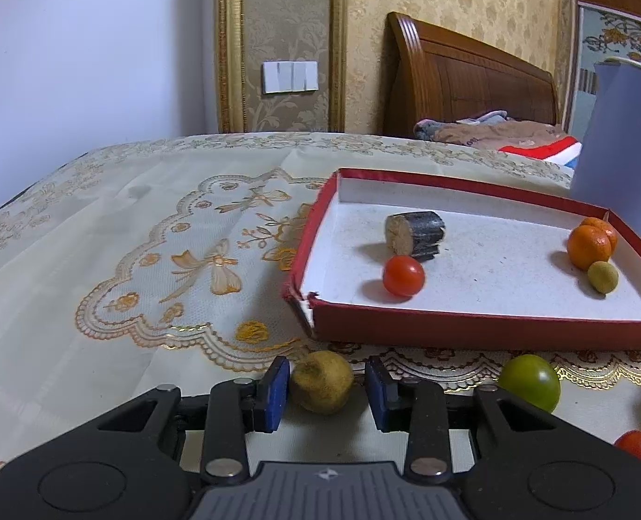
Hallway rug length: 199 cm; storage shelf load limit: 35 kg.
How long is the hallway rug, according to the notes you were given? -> 199 cm
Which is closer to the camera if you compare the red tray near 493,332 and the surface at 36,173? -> The red tray near 493,332.
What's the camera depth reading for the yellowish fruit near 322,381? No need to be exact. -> Around 14 cm.
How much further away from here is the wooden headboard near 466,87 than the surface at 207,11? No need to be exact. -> Around 58 cm.
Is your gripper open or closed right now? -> Open
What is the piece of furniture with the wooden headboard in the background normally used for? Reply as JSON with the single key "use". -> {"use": "sleeping"}
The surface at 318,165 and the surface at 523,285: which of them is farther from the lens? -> The surface at 318,165.
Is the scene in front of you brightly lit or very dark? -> Brightly lit
